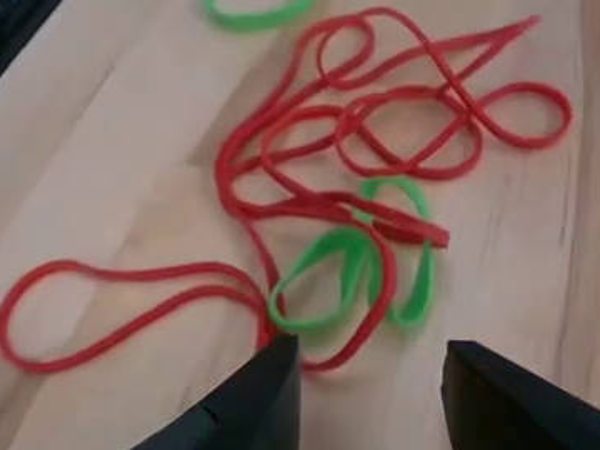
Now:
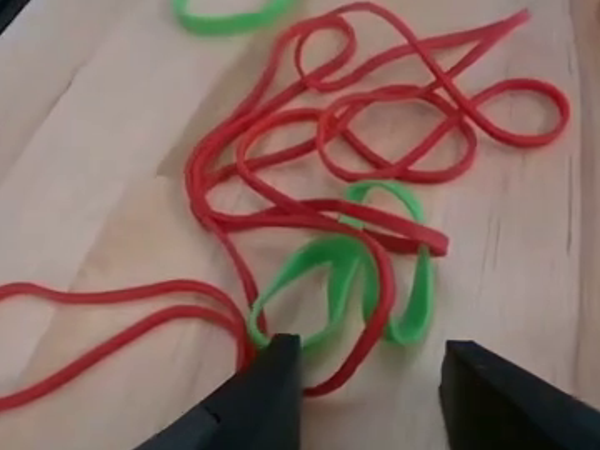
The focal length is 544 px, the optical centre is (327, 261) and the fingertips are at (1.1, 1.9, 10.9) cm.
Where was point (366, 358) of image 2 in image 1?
[369, 339]
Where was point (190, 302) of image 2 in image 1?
[217, 282]
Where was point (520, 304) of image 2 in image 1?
[513, 293]
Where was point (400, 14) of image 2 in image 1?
[415, 19]
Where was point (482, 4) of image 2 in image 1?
[495, 7]
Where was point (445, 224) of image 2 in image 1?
[449, 218]
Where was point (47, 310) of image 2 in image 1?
[89, 285]
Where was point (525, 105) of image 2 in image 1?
[530, 108]
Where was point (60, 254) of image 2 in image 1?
[101, 234]
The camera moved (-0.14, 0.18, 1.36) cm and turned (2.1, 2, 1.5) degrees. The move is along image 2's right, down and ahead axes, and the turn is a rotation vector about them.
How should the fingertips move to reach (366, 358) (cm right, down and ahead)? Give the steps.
Same point in image 1: (369, 339)
Lens distortion: small, but the point shifts too little to triangulate reliably
Depth ≈ 11.5 cm
Right of the camera = (x − centre x) × depth ÷ focal length = (366 − 327) × 11.5 ÷ 544 = 0.8 cm
Down from the camera = (y − centre y) × depth ÷ focal length = (358 − 261) × 11.5 ÷ 544 = 2.1 cm
Offset = (right, down, depth) − fingertips = (0.8, 2.1, 11.5) − (1.1, 1.9, 10.9) = (-0.3, 0.2, 0.6) cm
If I closed now, would that point be between the fingertips? yes
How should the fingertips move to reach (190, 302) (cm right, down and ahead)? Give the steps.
Same point in image 1: (217, 282)
Lens distortion: small
Corrected for the turn = (217, 282) rotated by (-2.1, -2, -1.5) degrees = (198, 305)
Parallax in x = 198 − 190 = 8 px, too small to triangulate
Depth ≈ 13.1 cm
Right of the camera = (x − centre x) × depth ÷ focal length = (190 − 327) × 13.1 ÷ 544 = -3.3 cm
Down from the camera = (y − centre y) × depth ÷ focal length = (302 − 261) × 13.1 ÷ 544 = 1.0 cm
Offset = (right, down, depth) − fingertips = (-3.3, 1.0, 13.1) − (1.1, 1.9, 10.9) = (-4.4, -0.9, 2.2) cm
If I closed now, would that point be between the fingertips? no
